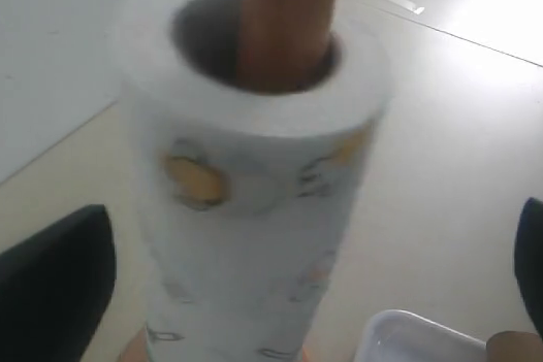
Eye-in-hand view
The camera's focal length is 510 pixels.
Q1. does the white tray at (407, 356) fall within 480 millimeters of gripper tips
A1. yes

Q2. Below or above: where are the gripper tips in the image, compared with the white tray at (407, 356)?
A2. above

